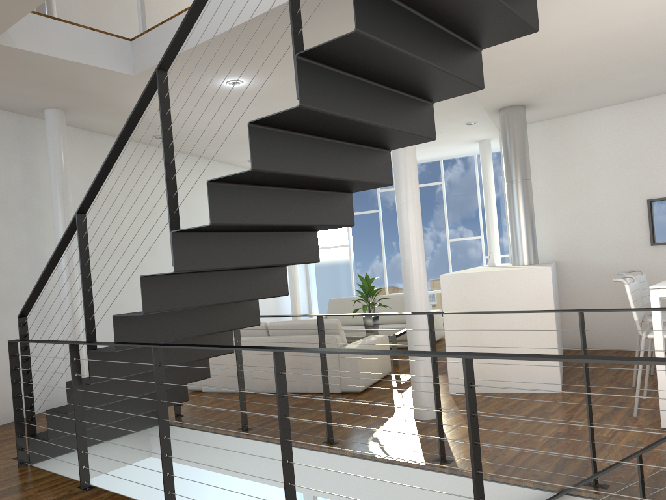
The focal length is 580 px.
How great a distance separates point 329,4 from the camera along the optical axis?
317 cm

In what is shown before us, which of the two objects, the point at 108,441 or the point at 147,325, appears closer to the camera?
the point at 147,325

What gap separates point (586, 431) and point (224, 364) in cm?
284

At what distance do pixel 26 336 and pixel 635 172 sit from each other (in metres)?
4.93

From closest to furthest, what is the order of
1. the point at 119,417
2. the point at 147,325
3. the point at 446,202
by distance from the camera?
1. the point at 147,325
2. the point at 119,417
3. the point at 446,202

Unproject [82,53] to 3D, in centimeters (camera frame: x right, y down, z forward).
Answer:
(-161, -136, 371)

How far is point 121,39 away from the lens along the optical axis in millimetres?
3946

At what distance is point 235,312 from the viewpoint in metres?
3.21

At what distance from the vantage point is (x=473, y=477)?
149 centimetres

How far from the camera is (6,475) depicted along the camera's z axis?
3.09 metres

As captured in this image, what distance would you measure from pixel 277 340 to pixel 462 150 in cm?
450

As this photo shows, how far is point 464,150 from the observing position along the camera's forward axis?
7860mm

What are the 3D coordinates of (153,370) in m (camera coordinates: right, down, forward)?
(-0.96, 0.56, 3.06)

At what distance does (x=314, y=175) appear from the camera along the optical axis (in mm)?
2289

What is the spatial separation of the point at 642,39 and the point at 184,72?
9.77 feet

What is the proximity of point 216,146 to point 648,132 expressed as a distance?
4.28 m

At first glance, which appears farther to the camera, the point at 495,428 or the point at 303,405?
the point at 303,405

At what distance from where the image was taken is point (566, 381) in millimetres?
4174

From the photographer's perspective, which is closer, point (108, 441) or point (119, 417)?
point (119, 417)

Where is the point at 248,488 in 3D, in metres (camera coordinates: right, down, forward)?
(-1.06, 2.78, 7.17)

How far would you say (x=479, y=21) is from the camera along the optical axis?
2143mm

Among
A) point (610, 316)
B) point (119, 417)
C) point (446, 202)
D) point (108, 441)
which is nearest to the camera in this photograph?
point (119, 417)

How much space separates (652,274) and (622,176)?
910 millimetres
